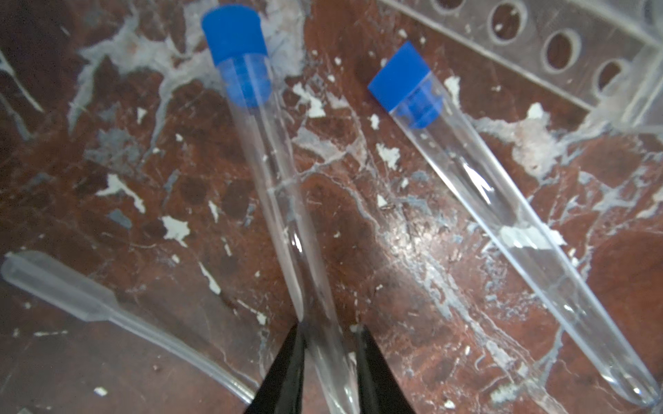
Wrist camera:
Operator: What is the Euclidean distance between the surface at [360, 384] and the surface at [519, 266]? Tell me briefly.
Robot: Roughly 74 millimetres.
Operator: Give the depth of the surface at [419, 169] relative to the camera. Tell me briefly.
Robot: Roughly 83 millimetres.
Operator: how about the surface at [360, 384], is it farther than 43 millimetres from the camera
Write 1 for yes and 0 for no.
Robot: 1
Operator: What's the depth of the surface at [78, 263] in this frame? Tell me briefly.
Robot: About 89 millimetres from the camera.
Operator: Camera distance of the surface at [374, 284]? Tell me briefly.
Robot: Maybe 92 millimetres.
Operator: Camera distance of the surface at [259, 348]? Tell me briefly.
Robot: It's about 98 millimetres away.
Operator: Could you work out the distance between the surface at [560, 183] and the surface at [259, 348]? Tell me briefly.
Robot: Estimated: 131 millimetres.
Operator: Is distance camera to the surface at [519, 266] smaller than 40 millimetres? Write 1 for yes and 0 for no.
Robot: 0
